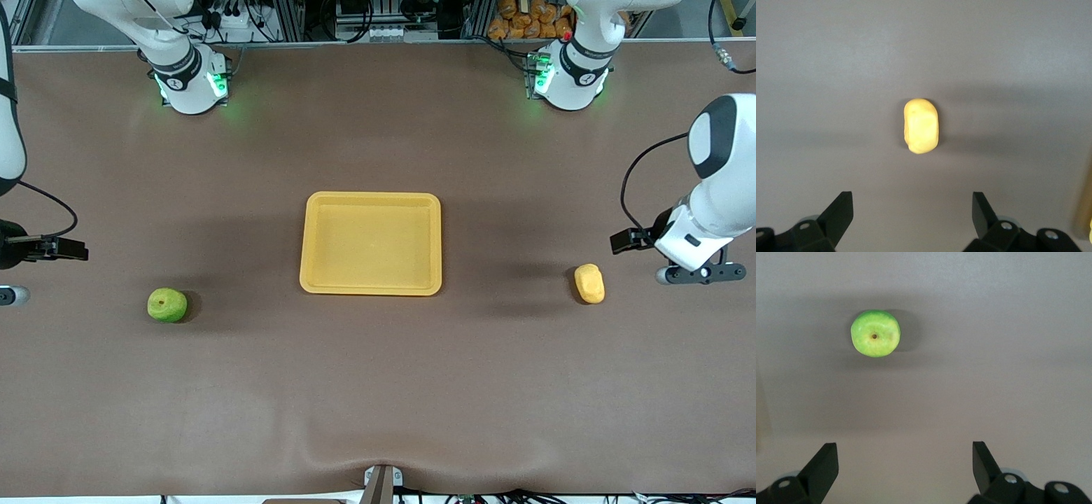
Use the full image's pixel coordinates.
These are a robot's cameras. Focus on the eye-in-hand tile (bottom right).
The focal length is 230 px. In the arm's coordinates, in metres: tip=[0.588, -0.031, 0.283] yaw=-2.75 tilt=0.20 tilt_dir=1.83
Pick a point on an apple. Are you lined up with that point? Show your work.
Apple: pixel (876, 333)
Where the gripper would land: (917, 347)
Error right in the image: about -0.062 m
Error up in the image: about 0.041 m
Image right, in the arm's axes = (cos(yaw), sin(yaw)) = (cos(-2.75), sin(-2.75)) = (-0.924, -0.382)
Image up, in the arm's axes = (-sin(yaw), cos(yaw)) = (0.382, -0.924)
Move = error right * image right + error up * image up = -0.062 * (-0.924, -0.382) + 0.041 * (0.382, -0.924) = (0.073, -0.014) m
Goal = tip + move = (0.588, -0.031) + (0.073, -0.014) = (0.661, -0.045) m
Distance to move = sqrt(0.073^2 + (-0.014)^2) = 0.074 m
Lined up (within 0.02 m)? 0.074 >= 0.02, so no
